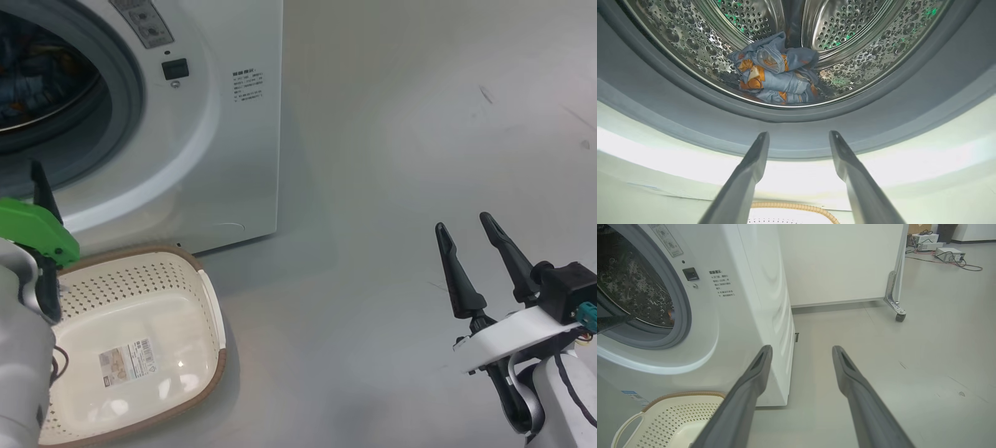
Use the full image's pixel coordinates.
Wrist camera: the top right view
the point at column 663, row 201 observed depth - 30.9 centimeters.
